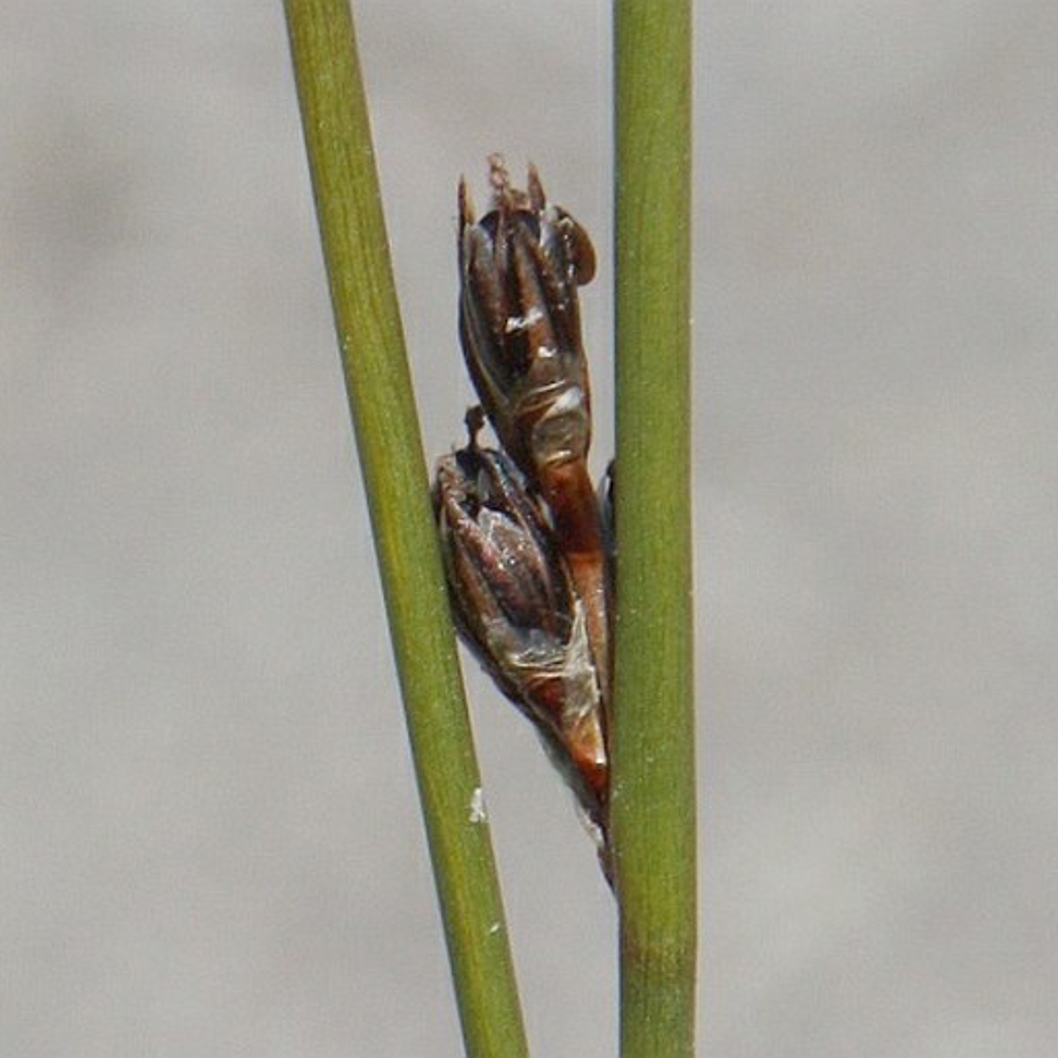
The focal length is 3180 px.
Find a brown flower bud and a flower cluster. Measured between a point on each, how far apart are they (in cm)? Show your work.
Brown flower bud: at (524, 611), depth ≈ 5.1 cm
Flower cluster: at (533, 485), depth ≈ 5.1 cm
Gap across the image ≈ 0.2 cm
Depth gap = 5.1 - 5.1 = 0.0 cm
Straight-line distance = sqrt(gap across the image^2 + depth gap^2) = sqrt(0.2^2 + 0.0^2) = 0.2 cm
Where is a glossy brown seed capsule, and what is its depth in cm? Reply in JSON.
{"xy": [537, 370], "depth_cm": 5.0}
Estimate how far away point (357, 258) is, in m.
0.05
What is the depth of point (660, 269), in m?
0.05
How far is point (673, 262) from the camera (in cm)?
4.7
